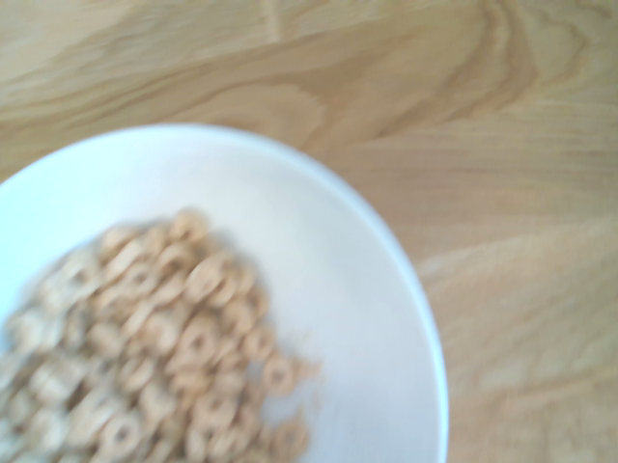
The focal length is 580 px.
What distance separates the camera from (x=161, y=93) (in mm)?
237

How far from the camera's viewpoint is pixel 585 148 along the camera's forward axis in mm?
226

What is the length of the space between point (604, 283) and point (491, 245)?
0.137 ft

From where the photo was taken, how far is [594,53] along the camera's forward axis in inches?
9.22

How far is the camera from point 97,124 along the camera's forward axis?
235 millimetres

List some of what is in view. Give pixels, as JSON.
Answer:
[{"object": "white bowl", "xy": [367, 318]}, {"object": "cereal", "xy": [164, 357]}]

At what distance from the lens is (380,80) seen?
235 millimetres

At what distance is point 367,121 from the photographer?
9.12 inches

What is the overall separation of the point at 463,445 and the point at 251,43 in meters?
0.173

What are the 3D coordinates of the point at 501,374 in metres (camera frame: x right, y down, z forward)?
(0.068, 0.053, 0.209)

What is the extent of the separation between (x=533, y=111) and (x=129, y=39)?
16.5 centimetres

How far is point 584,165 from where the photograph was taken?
22.4 cm

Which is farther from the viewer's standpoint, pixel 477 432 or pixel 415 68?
pixel 415 68

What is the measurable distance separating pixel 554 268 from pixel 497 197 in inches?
1.30

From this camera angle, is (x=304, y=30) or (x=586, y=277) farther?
(x=304, y=30)

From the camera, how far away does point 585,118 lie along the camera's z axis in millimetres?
229

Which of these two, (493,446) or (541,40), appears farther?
(541,40)

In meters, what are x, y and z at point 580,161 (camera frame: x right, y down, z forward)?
(0.103, -0.025, 0.225)
